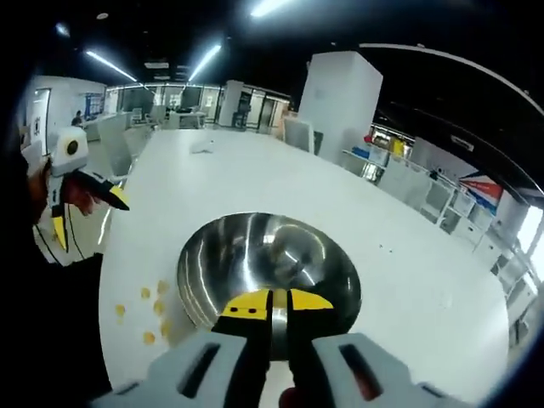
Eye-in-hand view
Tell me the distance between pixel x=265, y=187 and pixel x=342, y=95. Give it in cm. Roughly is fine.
272 cm
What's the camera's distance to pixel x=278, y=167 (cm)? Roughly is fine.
81 cm.
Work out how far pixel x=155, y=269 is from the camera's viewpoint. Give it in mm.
Somewhere near 211 mm.
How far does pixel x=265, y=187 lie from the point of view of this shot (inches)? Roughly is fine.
It's roughly 22 in from the lens.
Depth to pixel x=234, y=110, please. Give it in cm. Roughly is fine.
Roughly 594 cm from the viewpoint.
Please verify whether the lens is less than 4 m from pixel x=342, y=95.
yes
